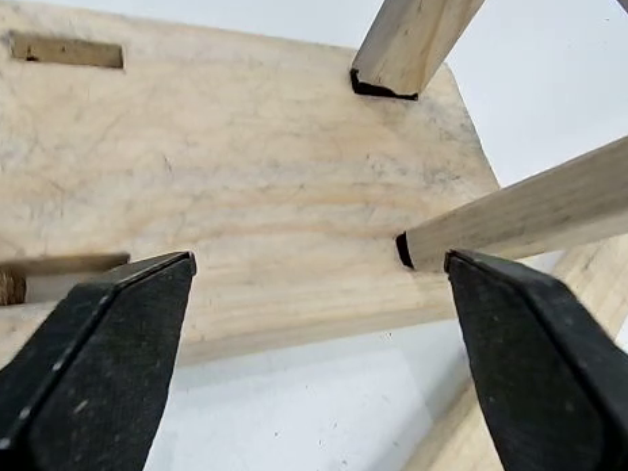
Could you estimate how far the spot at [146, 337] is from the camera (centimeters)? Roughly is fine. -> 8
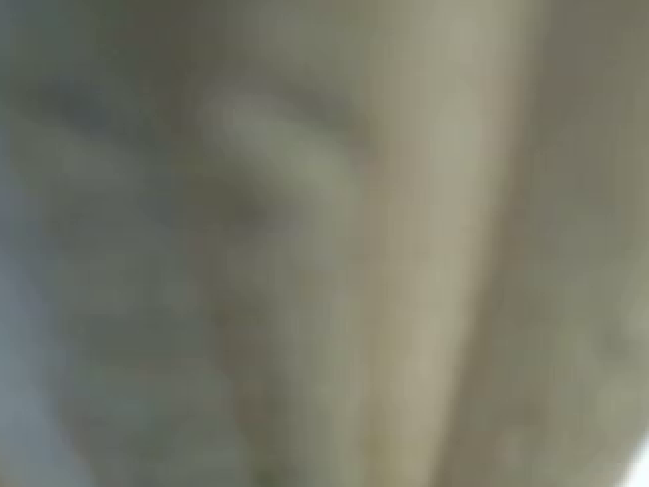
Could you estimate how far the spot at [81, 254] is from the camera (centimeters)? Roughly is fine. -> 6
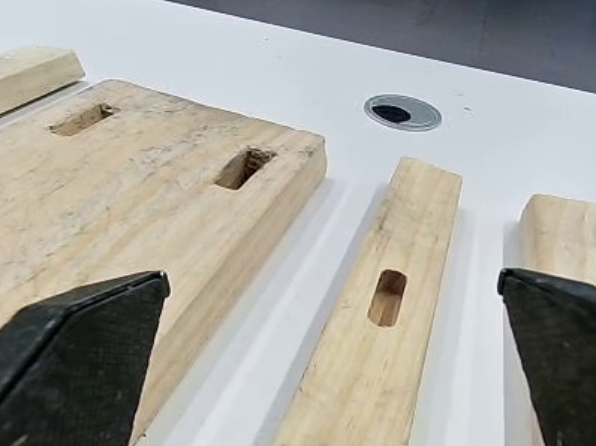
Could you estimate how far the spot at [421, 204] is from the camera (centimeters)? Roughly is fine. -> 21
